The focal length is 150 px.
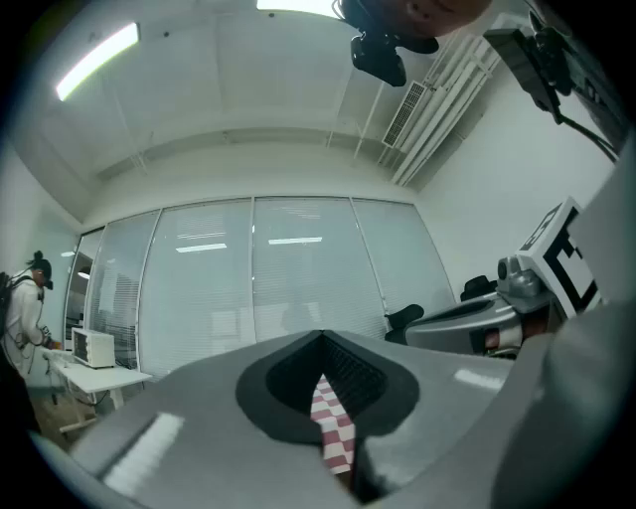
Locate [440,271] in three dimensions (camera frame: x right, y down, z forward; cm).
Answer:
(143.7, 19.9, 147.7)

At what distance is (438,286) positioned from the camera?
4.545 ft

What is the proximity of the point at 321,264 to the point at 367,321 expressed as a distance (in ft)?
1.93

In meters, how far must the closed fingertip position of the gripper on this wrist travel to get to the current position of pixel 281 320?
1.01

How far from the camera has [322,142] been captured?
1.93m

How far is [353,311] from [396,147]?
2.03 meters

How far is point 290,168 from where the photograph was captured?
162.8 cm

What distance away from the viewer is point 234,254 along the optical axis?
1110 mm

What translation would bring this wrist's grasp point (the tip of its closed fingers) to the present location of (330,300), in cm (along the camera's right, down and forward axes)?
(8.1, 29.8, 100.9)

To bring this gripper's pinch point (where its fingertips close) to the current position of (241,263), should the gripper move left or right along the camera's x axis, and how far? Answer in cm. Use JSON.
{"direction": "left", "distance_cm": 60.9}

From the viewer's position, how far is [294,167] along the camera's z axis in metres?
1.65

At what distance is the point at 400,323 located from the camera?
3.308 ft

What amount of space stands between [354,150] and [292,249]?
1.97 m

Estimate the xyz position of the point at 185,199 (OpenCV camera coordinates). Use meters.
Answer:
(-1.376, -0.577, 1.189)

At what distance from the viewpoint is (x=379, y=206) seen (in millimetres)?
1671

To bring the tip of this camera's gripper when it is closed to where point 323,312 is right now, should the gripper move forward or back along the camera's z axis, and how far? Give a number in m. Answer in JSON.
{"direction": "forward", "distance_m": 0.961}

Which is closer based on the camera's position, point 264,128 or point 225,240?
point 225,240

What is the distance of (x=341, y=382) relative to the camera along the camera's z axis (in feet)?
0.27

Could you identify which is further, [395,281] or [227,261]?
[395,281]

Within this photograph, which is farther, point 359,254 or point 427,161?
point 427,161

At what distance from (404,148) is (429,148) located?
12.69 inches

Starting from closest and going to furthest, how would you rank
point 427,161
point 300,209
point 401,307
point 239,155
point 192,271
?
point 192,271, point 401,307, point 300,209, point 239,155, point 427,161

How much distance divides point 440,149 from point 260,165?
8.125 feet

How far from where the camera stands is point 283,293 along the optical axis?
1.07 metres

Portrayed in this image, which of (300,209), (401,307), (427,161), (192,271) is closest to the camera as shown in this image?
(192,271)

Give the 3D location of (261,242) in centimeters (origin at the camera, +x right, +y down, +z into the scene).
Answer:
(-47.7, -10.9, 120.5)

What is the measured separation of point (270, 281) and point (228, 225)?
0.66m
